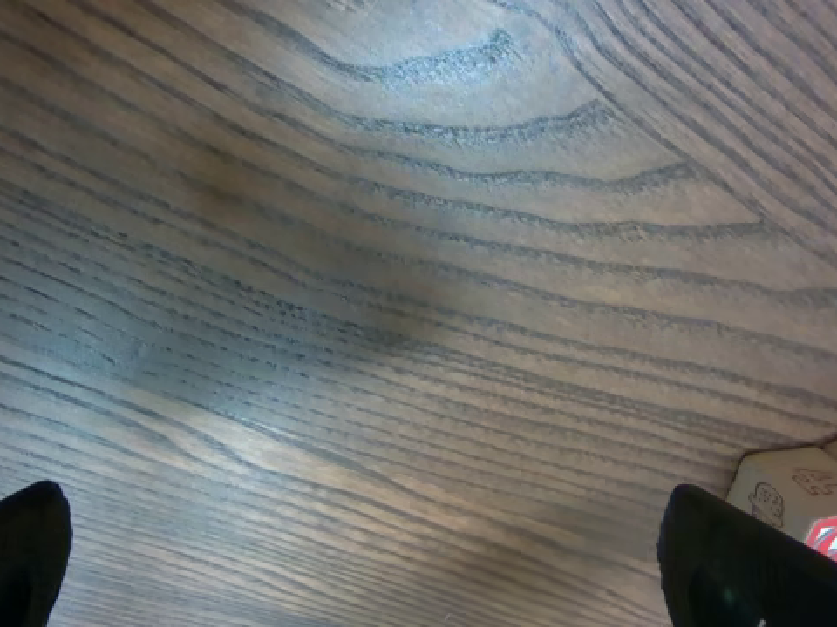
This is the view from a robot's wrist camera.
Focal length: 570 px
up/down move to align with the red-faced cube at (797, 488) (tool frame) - 61 millimetres down
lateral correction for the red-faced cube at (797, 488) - 147 millimetres to the right
